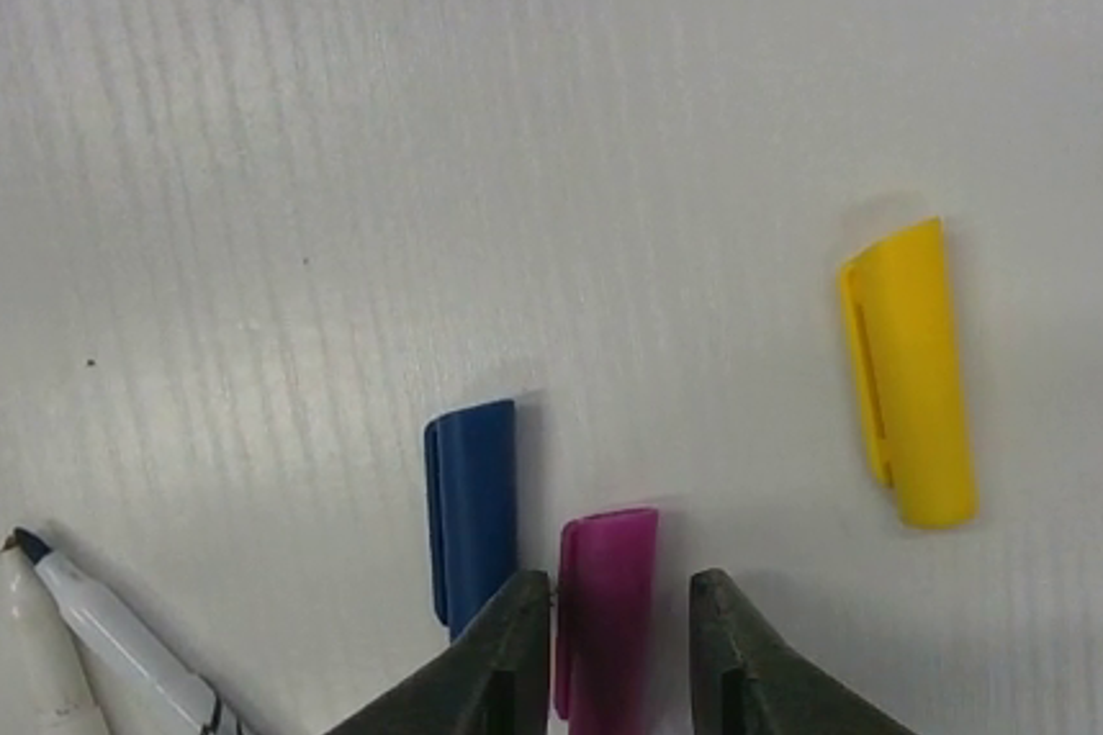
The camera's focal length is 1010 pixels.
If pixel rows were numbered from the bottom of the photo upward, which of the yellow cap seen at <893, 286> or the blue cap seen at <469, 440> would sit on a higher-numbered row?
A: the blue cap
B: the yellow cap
B: the yellow cap
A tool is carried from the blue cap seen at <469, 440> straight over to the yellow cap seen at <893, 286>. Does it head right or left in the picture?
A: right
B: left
A: right
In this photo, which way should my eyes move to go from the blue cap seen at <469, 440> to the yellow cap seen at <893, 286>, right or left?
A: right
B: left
A: right
